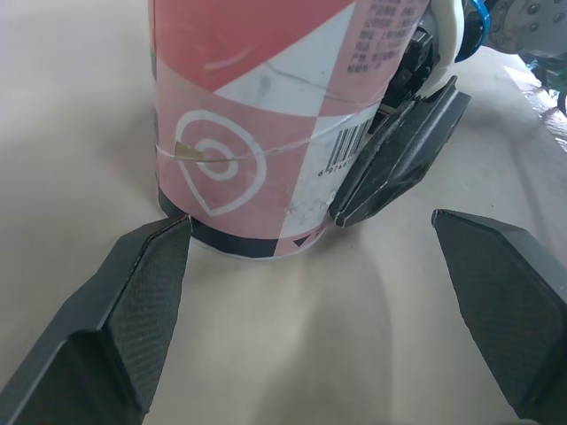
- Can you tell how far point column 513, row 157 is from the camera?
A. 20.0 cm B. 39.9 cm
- A. 20.0 cm
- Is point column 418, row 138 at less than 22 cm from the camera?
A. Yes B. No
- A. Yes
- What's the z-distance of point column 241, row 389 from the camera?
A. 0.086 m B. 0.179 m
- A. 0.086 m
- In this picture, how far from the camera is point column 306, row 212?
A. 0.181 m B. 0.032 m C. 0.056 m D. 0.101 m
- D. 0.101 m
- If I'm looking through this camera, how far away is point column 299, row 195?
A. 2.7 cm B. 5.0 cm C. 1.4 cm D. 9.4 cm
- D. 9.4 cm
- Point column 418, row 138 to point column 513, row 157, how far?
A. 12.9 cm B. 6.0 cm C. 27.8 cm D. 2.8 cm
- A. 12.9 cm
